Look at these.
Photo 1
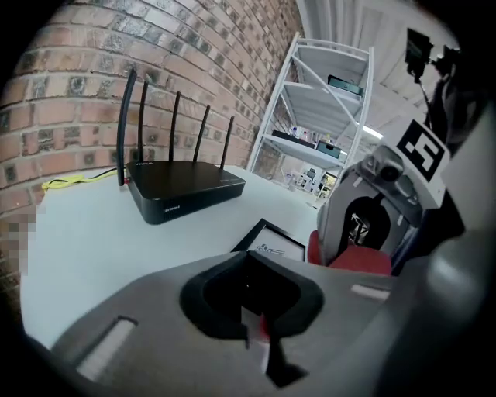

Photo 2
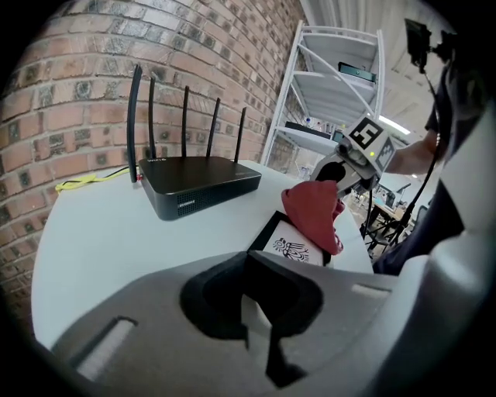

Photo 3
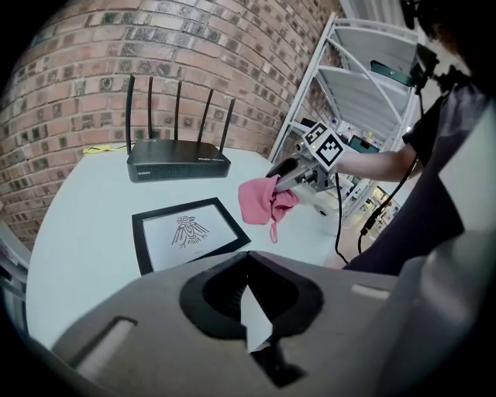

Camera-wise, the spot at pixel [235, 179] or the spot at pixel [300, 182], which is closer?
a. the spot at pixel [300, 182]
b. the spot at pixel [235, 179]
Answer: a
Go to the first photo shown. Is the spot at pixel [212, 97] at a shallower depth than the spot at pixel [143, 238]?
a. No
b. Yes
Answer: a
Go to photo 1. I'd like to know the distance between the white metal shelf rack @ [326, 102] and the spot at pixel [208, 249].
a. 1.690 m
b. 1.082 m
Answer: b
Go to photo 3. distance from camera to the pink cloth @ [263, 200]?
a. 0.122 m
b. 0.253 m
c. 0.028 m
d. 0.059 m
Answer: b
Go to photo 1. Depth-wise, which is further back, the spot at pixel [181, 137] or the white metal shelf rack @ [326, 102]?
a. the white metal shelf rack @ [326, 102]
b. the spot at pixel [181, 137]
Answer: a
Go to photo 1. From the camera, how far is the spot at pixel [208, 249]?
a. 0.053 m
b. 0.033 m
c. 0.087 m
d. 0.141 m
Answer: d
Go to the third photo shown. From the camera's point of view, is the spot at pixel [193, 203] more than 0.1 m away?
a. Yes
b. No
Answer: a
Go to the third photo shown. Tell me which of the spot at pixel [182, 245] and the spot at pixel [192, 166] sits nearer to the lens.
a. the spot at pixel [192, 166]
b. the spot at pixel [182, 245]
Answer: b
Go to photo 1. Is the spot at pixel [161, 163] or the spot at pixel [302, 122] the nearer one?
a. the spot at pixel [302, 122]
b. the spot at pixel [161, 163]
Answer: b
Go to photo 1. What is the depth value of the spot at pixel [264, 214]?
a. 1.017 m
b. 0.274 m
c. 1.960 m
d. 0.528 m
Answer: b
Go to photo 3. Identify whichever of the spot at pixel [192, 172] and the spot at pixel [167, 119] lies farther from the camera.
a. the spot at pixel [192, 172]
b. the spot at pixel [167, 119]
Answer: b
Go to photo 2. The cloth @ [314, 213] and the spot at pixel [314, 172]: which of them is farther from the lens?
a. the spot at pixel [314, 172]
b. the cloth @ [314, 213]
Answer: a
